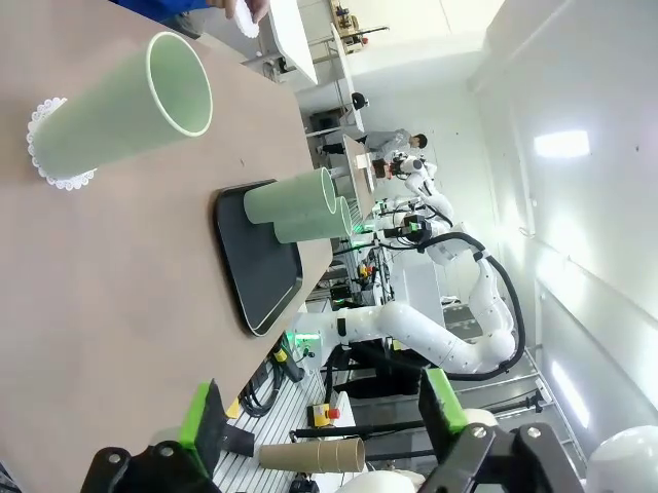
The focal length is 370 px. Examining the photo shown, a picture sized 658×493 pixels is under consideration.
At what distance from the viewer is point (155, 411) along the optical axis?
35.2cm

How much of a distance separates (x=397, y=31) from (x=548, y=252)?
10.802 feet

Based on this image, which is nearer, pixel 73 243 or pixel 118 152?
pixel 118 152

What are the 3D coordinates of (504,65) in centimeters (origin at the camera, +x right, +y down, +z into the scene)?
(190.0, -198.5, 326.1)

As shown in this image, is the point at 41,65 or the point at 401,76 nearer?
the point at 41,65

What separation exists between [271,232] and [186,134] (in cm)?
54.7

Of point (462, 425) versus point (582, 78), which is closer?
point (462, 425)

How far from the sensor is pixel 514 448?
83mm

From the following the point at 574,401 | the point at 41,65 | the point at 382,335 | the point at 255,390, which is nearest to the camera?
the point at 41,65

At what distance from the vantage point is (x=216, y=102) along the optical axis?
0.624 m

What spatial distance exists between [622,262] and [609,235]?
0.231 meters

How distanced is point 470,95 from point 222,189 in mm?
4748

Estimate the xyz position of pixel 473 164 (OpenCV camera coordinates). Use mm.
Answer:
(1963, -1164, 4541)

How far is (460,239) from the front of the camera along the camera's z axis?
3.706 feet

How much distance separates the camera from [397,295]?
2.709 meters

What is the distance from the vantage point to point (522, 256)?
3793mm

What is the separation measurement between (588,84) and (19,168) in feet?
9.498

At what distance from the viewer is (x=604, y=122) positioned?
1.858 m

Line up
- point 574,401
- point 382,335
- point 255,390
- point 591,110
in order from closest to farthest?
1. point 255,390
2. point 382,335
3. point 591,110
4. point 574,401

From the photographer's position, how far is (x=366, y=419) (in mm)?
3580

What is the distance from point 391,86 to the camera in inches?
170.17

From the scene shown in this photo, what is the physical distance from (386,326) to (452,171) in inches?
160.96

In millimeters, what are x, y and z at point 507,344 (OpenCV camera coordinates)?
(536, 267, 979)
